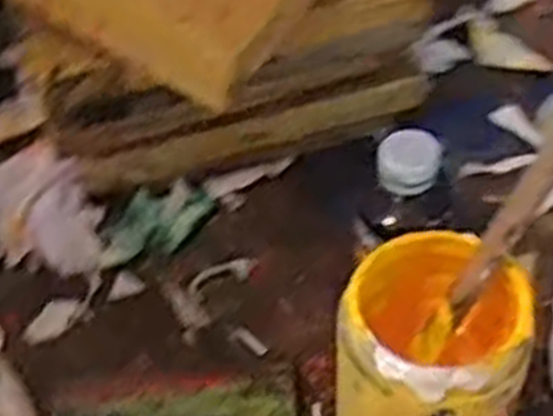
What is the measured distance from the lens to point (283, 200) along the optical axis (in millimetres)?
735

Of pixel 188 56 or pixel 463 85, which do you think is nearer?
pixel 188 56

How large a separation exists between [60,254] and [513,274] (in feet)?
1.05

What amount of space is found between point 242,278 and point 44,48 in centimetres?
18.7

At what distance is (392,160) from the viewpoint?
1.908 ft

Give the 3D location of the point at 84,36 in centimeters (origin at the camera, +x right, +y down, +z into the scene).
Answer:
(-10.9, -9.7, 60.9)

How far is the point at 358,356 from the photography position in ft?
1.62

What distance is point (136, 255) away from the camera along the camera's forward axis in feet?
2.30

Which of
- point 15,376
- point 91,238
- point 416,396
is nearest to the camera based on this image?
point 416,396

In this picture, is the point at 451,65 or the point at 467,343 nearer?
the point at 467,343

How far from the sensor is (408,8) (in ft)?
2.17

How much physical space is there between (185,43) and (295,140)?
0.613ft

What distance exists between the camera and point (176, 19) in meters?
0.57

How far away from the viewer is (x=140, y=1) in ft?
1.89

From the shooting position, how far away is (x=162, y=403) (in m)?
0.61

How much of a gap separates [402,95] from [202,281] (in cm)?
20.0

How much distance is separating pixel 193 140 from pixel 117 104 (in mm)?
89

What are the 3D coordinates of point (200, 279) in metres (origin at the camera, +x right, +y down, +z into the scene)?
(-0.049, 0.047, 0.685)

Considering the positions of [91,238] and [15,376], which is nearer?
[15,376]

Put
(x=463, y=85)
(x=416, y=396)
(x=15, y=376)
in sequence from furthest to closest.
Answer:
(x=463, y=85), (x=15, y=376), (x=416, y=396)

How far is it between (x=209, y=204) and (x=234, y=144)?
0.05 metres

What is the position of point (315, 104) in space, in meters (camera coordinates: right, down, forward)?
(0.028, -0.073, 0.747)

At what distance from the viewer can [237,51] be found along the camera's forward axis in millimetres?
574
